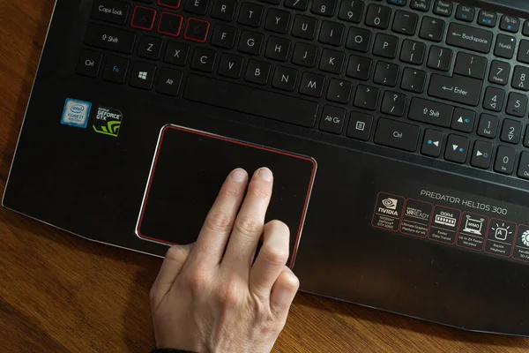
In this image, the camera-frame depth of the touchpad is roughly forty-nine centimetres.
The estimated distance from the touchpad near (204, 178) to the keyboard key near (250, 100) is six centimetres.
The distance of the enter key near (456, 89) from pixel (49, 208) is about twenty-nine centimetres.
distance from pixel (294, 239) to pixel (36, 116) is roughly nineteen centimetres
